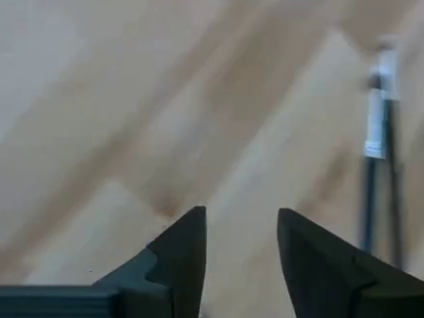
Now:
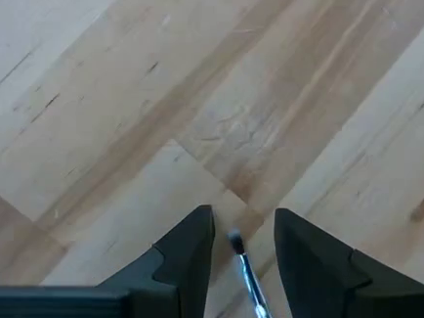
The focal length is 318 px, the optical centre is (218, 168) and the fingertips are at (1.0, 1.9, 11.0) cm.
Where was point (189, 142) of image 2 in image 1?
[124, 179]
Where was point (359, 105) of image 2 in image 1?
[257, 131]
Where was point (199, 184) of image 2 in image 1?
[134, 209]
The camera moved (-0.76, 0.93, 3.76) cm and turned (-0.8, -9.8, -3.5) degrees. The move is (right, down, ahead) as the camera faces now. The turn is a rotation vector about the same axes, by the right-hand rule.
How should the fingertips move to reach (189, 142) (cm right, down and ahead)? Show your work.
Same point in image 1: (124, 179)
Lens distortion: small
Without the rotation = (124, 179) rotated by (0.8, 9.8, 3.5) degrees = (180, 170)
Shift in y = 170 - 142 = 28 px
Pixels from centre = 170 - 168 = 2 px
Depth = (focal length * move down - pixels from centre * move ahead) / shift = (318 * 0.93 - 2 * 3.76) / 28 = (295.74 - 7.52) / 28 = 288.22 / 28 = 10.3 cm
Right of the camera = (x - centre x) * depth / focal length = (189 - 218) * 10.3 / 318 = -0.9 cm
Down from the camera = (y - centre y) * depth / focal length = (142 - 168) * 10.3 / 318 = -0.8 cm
From the fingertips = (right, down, depth) - fingertips = (-0.9, -0.8, 10.3) - (1.0, 1.9, 11.0) = (-1.9, -2.7, -0.7) cm
Between the fingers? no
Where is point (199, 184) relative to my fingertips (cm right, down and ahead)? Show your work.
Same point in image 1: (134, 209)
Lens distortion: small
Without the rotation = (134, 209) rotated by (0.8, 9.8, 3.5) degrees = (188, 200)
Shift in y = 200 - 184 = 16 px
Pixels from centre = 200 - 168 = 32 px
Depth = (focal length * move down - pixels from centre * move ahead) / shift = (318 * 0.93 - 32 * 3.76) / 16 = (295.74 - 120.32) / 16 = 175.42 / 16 = 11.0 cm
Right of the camera = (x - centre x) * depth / focal length = (199 - 218) * 11.0 / 318 = -0.7 cm
Down from the camera = (y - centre y) * depth / focal length = (184 - 168) * 11.0 / 318 = 0.6 cm
From the fingertips = (right, down, depth) - fingertips = (-0.7, 0.6, 11.0) - (1.0, 1.9, 11.0) = (-1.7, -1.3, 0.0) cm
Between the fingers? maybe
